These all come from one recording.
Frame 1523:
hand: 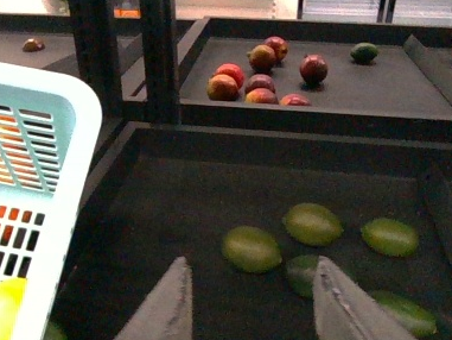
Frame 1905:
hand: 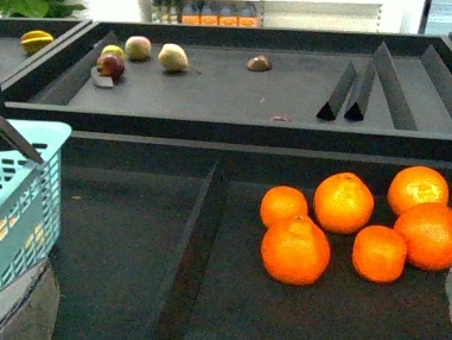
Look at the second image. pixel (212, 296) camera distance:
0.667 m
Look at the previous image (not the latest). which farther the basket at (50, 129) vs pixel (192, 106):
Pixel (192, 106)
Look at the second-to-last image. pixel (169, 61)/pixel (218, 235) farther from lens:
Pixel (169, 61)
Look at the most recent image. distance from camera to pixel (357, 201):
0.742 m
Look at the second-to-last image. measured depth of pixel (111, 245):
0.740 m
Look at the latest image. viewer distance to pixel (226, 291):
0.673 m
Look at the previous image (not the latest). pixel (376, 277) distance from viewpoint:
0.695 m
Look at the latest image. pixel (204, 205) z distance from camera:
0.738 m
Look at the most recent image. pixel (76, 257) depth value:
0.720 m
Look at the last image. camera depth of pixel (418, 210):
0.708 m
